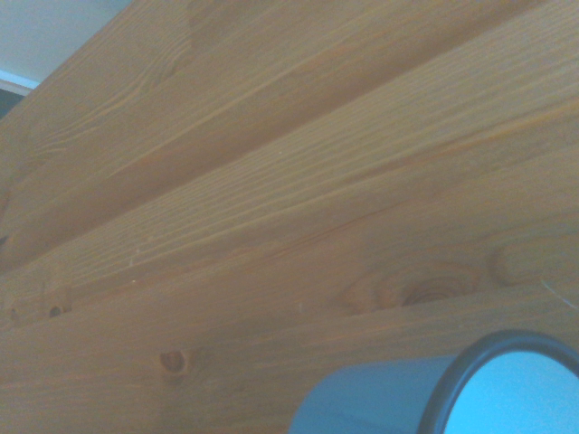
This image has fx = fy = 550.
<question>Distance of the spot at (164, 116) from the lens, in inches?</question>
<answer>15 in.</answer>
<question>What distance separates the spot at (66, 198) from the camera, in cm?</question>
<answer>45 cm.</answer>
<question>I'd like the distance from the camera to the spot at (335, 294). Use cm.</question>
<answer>27 cm.</answer>
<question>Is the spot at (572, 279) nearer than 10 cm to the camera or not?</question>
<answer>No.</answer>
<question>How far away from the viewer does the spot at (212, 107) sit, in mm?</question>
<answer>345 mm.</answer>
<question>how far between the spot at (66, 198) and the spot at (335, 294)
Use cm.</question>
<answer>28 cm.</answer>
